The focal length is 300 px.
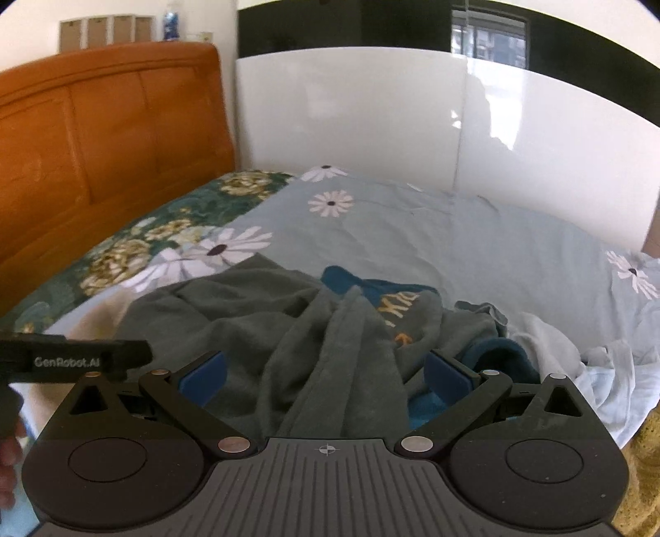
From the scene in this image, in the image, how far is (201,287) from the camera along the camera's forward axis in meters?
0.30

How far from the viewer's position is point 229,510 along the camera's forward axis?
0.04 meters

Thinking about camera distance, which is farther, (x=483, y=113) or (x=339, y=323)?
(x=483, y=113)

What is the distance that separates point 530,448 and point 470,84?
1.29m

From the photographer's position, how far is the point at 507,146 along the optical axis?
3.242ft

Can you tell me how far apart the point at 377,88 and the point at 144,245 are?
3.425 feet

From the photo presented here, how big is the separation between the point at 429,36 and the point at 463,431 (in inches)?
52.61

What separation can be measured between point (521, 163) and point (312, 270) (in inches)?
39.90

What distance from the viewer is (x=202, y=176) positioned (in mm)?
1081

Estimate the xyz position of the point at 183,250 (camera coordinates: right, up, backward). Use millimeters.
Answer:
(-348, 78, -693)

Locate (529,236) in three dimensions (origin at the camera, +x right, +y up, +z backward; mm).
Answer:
(537, 123, -690)

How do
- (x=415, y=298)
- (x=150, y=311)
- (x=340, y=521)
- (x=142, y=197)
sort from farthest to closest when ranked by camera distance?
(x=142, y=197) > (x=415, y=298) > (x=150, y=311) > (x=340, y=521)

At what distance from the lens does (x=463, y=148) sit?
1.07m

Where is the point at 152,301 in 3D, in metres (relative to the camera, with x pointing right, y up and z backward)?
(-0.164, -0.017, -0.257)

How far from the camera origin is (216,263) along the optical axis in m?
0.57

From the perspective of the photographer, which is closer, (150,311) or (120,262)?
(150,311)

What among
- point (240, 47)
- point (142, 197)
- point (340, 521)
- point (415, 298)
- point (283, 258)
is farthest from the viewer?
point (240, 47)

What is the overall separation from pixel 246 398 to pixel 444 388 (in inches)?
4.22

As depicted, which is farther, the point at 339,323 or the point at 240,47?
the point at 240,47

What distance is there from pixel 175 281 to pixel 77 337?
0.22 meters

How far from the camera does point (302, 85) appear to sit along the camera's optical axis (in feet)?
3.88

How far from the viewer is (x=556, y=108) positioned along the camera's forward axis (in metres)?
0.81

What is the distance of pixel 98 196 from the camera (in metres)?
0.70
